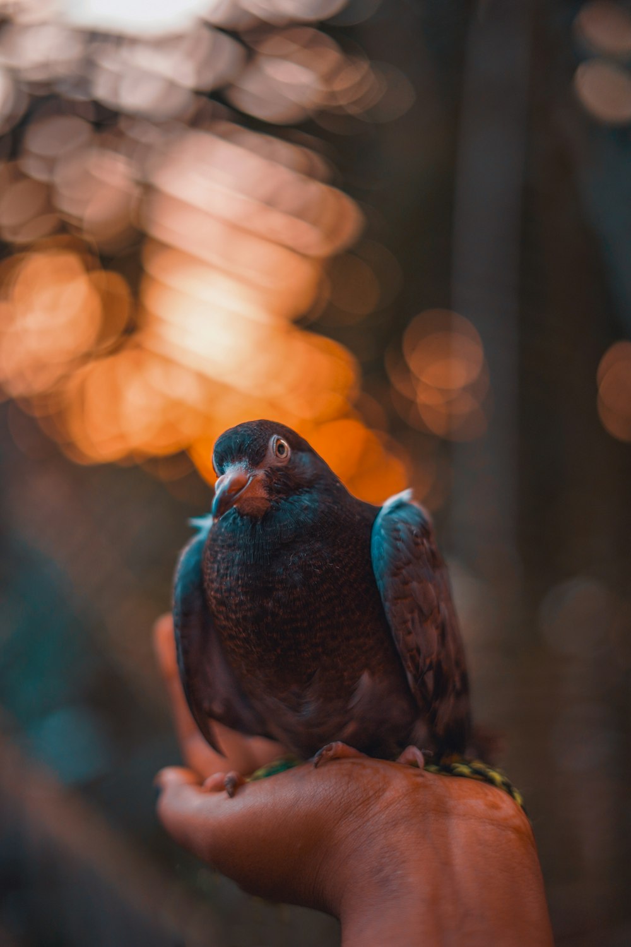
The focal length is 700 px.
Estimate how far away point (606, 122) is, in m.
0.35
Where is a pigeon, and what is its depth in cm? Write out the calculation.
Position in the image: (318, 611)
Edge pixels: (213, 454), (420, 764)
Apparent size = sqrt((420 - 213)^2 + (764 - 454)^2) = 373 px
Physical size ≈ 15.0 cm
Distance from the camera = focal length * physical size / apparent size = 700 * 15.0 / 373 = 28.2 cm
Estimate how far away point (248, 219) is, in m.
0.38
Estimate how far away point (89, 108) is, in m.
0.39
